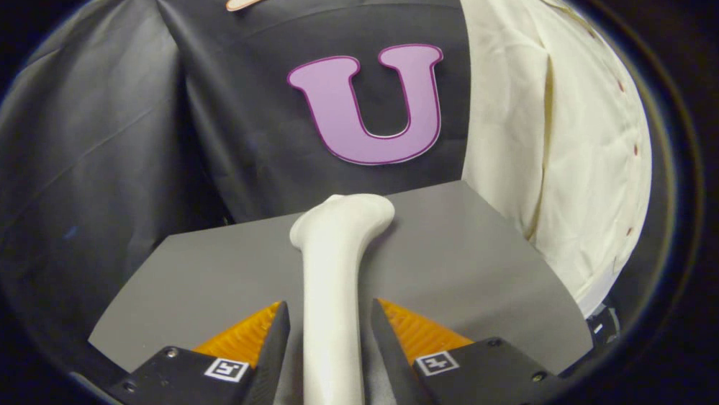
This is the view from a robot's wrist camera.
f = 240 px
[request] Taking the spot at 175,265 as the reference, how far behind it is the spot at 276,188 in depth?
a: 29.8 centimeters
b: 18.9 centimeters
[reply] a
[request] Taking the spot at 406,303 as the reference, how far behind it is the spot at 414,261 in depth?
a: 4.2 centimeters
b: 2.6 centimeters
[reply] a
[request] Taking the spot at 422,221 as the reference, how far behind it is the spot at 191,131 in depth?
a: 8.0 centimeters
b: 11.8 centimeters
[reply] b
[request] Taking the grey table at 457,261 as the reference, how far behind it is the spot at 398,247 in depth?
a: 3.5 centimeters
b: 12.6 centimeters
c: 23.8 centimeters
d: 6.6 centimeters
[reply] a
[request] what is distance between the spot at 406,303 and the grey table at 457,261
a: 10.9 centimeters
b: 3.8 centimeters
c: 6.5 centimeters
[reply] c
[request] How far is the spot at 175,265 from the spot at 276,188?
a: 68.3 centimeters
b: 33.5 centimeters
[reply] b
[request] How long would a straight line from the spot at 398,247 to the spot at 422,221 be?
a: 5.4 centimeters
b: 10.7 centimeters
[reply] a
